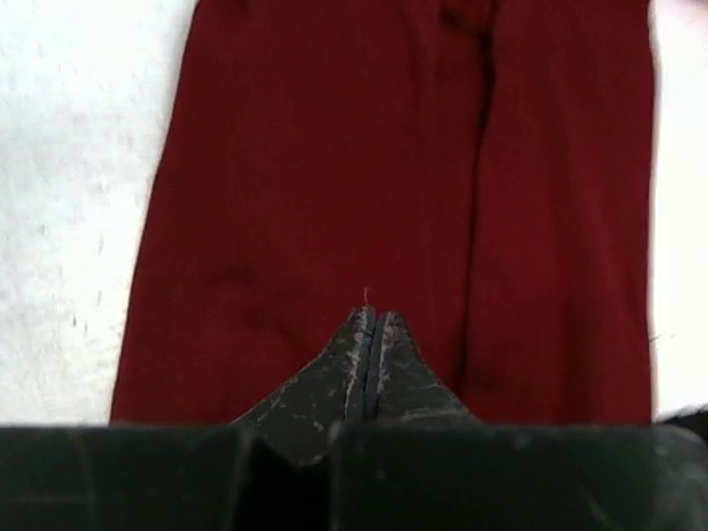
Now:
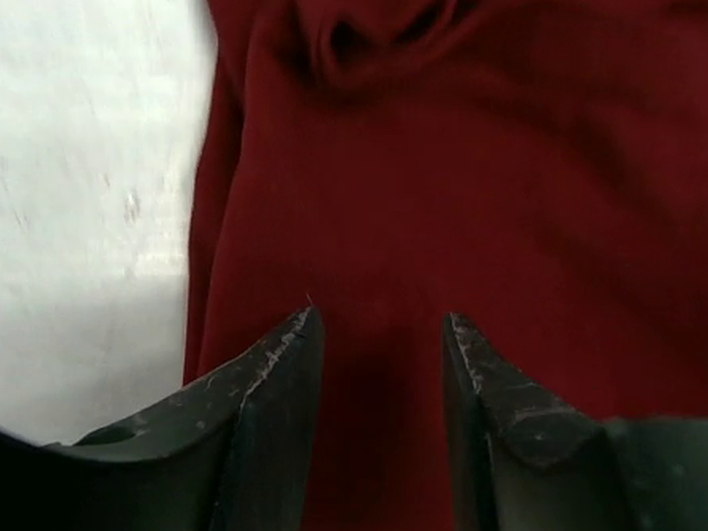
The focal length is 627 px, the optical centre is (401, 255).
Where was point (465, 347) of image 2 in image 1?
on the gripper
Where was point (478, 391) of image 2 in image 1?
on the gripper
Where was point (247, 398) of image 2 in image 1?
on the gripper
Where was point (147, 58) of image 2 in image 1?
out of view
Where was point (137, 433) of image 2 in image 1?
on the gripper
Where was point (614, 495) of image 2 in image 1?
on the gripper
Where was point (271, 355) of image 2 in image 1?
on the gripper
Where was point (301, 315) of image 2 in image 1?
on the gripper
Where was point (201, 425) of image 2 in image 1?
on the gripper
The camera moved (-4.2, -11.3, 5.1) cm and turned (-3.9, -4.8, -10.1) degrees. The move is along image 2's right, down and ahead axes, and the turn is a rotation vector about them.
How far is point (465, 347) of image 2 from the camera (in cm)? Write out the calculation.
In image 1: it moves with the camera, so can't triangulate
Depth by eye: about 11.7 cm
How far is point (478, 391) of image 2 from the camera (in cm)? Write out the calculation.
In image 1: it moves with the camera, so can't triangulate
Depth by eye: about 9.4 cm
